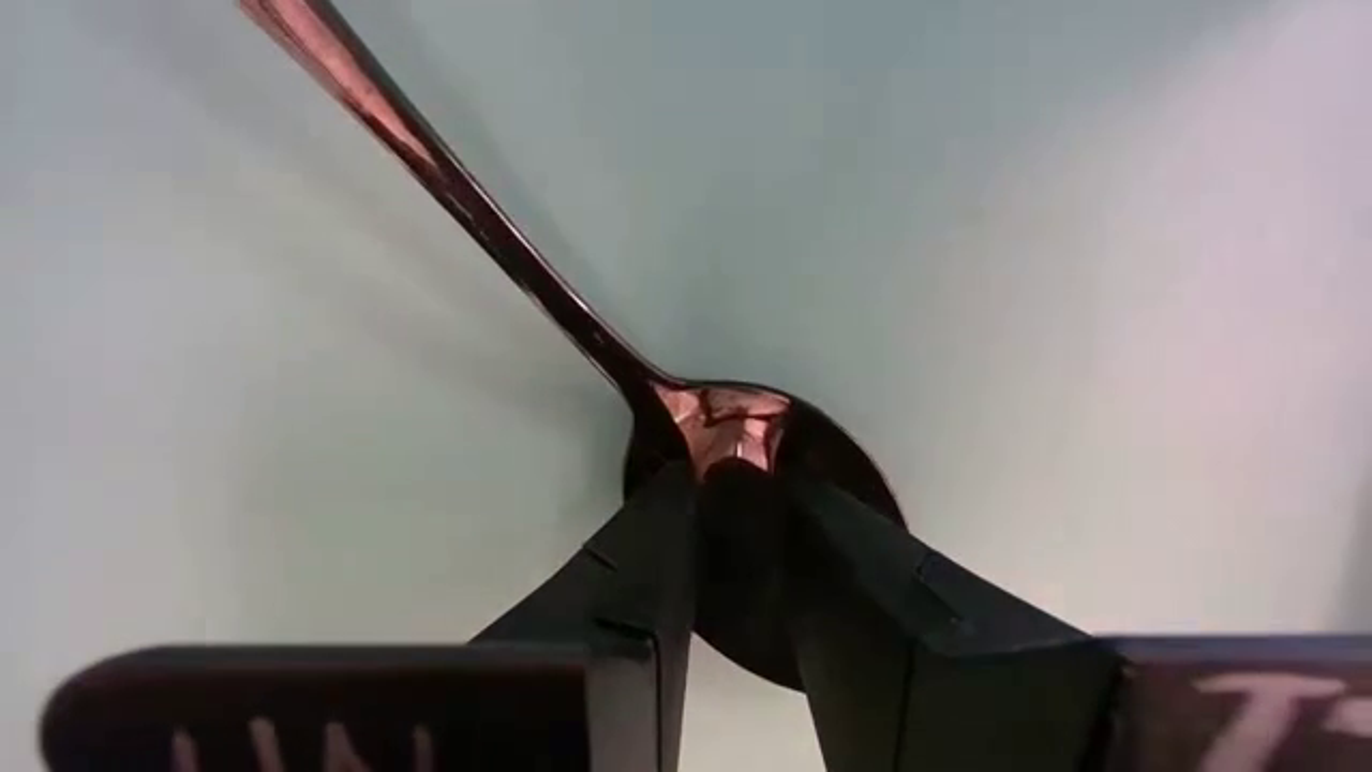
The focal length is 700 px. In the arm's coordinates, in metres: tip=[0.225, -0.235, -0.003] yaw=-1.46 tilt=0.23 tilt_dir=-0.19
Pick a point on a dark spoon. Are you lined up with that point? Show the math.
Dark spoon: at (708, 438)
Going straight down, the gripper lands at: (751, 501)
Offset right in the image ≈ -0.006 m
Offset up in the image ≈ 0.010 m
Image right, in the arm's axes = (cos(yaw), sin(yaw)) = (cos(-1.46), sin(-1.46)) = (0.111, -0.994)
Image up, in the arm's axes = (-sin(yaw), cos(yaw)) = (0.994, 0.111)
Move = offset right × image right + offset up × image up = -0.006 × (0.111, -0.994) + 0.010 × (0.994, 0.111) = (0.009, 0.007) m
Goal = tip + move = (0.225, -0.235) + (0.009, 0.007) = (0.234, -0.228) m
Length of the move = √(0.009² + 0.007²) = 0.011 m
Lined up (within 0.02 m)? 0.011 < 0.02, so yes
